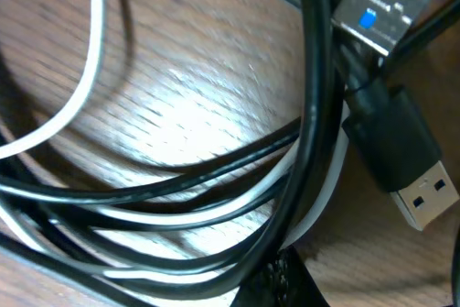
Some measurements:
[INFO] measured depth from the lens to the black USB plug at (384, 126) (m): 0.071
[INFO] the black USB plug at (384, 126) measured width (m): 0.017
